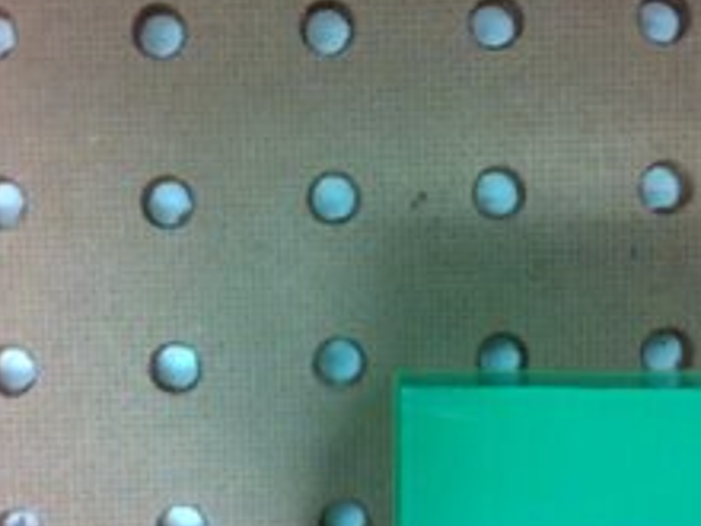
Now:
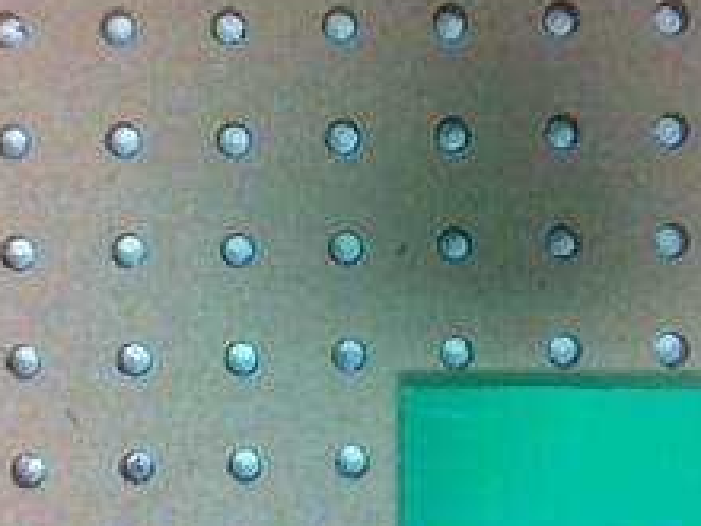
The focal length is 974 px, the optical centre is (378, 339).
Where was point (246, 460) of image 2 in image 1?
[184, 521]
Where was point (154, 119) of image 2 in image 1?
[37, 0]
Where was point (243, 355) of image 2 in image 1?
[179, 363]
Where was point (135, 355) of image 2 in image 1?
[12, 364]
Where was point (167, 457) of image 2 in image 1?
[63, 518]
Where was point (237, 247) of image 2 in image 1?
[167, 197]
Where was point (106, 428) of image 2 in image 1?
out of view
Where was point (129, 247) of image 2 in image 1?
[0, 198]
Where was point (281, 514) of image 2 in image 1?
out of view
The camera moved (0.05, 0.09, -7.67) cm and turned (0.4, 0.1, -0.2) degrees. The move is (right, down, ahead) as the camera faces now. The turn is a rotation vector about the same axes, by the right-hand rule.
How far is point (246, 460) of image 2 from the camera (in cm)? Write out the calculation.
Same point in image 1: (184, 521)
Lens distortion: small
Without the rotation = (184, 521) rotated by (-0.4, -0.1, 0.2) degrees = (181, 527)
Shift in y = 527 − 460 = 67 px
Pixels from centre = 527 − 339 = 188 px
Depth = (focal length × move down − pixels from centre × move ahead) ÷ shift = (974 × 0.09 − 188 × (-7.67)) ÷ 67 = (87.66 − (-1441.96)) ÷ 67 = 1529.62 ÷ 67 = 22.8 cm
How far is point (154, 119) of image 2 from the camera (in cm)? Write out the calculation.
Same point in image 1: (37, 0)
Lens distortion: small
Without the rotation = (37, 0) rotated by (-0.4, -0.1, 0.2) degrees = (37, 6)
Shift in x = 37 − 154 = -117 px
Pixels from centre = 37 − 378 = -341 px
Depth = (focal length × move right − pixels from centre × move ahead) ÷ shift = (974 × 0.05 − (-341) × (-7.67)) ÷ (-117) = (48.7 − 2615.47) ÷ (-117) = -2566.77 ÷ (-117) = 21.9 cm
